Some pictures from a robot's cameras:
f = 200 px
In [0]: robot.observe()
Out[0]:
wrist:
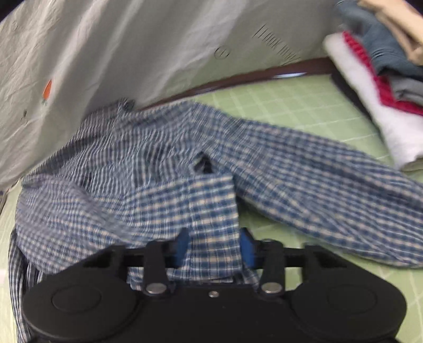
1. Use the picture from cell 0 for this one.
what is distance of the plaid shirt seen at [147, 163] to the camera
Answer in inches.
~10.6 inches
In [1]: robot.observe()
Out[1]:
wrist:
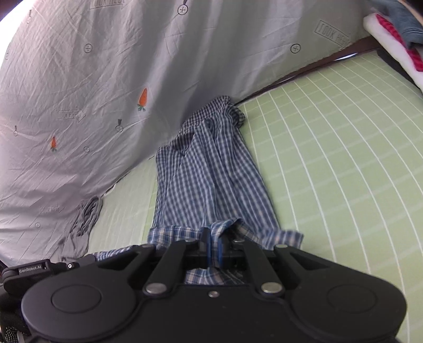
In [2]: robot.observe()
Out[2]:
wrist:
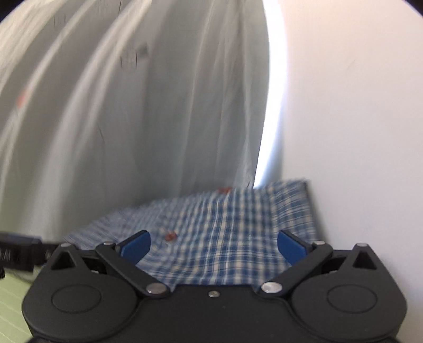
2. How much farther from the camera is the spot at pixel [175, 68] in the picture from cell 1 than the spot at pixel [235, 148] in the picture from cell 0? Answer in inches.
7.4 inches
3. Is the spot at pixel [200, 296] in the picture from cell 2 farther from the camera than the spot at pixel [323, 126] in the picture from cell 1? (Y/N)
N
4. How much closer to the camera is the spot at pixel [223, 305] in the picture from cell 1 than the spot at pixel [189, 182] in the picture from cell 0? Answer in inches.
5.7 inches
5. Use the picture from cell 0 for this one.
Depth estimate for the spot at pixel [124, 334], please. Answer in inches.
~1.4 inches
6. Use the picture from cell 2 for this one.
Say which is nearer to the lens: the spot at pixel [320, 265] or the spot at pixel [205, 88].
the spot at pixel [320, 265]
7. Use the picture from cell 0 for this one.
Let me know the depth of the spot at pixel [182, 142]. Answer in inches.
~10.9 inches
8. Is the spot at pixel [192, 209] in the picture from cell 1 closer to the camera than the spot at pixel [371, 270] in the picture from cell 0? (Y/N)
N
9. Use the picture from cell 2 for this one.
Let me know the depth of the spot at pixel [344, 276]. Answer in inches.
~2.1 inches
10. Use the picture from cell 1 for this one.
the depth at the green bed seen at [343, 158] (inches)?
~10.0 inches
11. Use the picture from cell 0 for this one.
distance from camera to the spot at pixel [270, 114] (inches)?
~12.1 inches
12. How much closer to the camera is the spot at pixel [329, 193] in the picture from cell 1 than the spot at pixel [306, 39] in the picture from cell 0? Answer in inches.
2.4 inches
